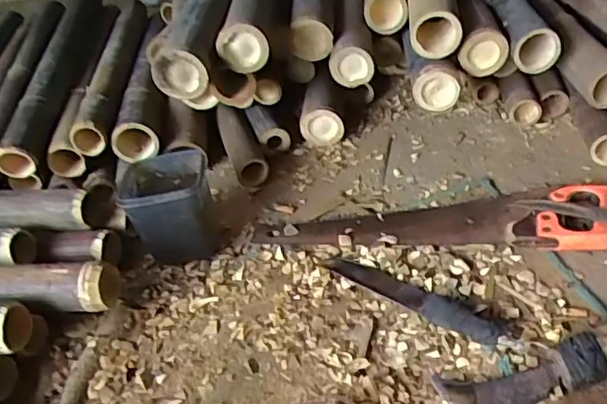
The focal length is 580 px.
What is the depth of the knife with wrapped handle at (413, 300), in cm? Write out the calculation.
Edges: (324, 261), (502, 336)
Actual size ≈ 24.0 cm
Size in the image = √((502 − 324)² + (336 − 261)²) = 193 px
Distance from the camera = focal length × actual size / size in the image = 580 × 24.0 / 193 = 72.1 cm
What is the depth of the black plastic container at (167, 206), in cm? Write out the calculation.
Edges: (158, 154), (180, 264)
Actual size ≈ 16.0 cm
Size in the image = √((180 − 158)² + (264 − 154)²) = 112 px
Distance from the camera = focal length × actual size / size in the image = 580 × 16.0 / 112 = 82.9 cm
